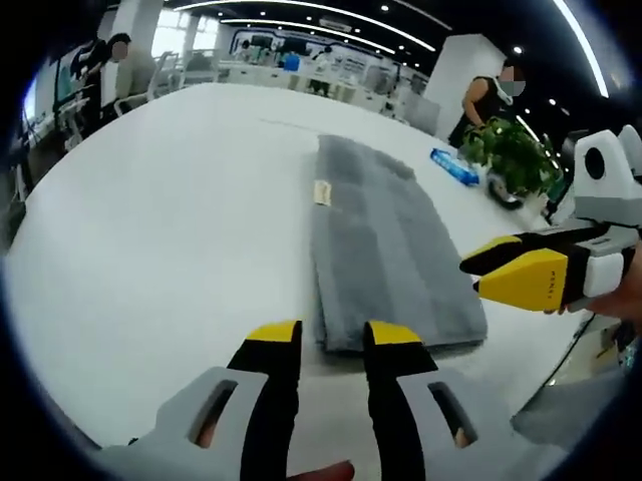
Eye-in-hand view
Checking: how far is the spot at (246, 115) from my camera right now? Tell me briefly.
Answer: The spot at (246, 115) sits about 16.5 inches away.
What distance is the spot at (342, 201) from the camera at? Tell me briefly.
Answer: The camera is 9.0 inches from the spot at (342, 201).
how far away is the spot at (474, 248) from the camera in this shot
Tell me briefly.
Answer: It's roughly 11.4 inches from the lens.
How far back from the lens is the spot at (360, 304)? Tell me briefly.
Answer: I'd estimate 5.9 inches.
How far is the spot at (338, 174) from the spot at (360, 304)? Tell me briefly.
Answer: Best guess: 6.5 inches.
distance from camera to the spot at (350, 167)? Tell me briefly.
Answer: The depth is 10.6 inches.
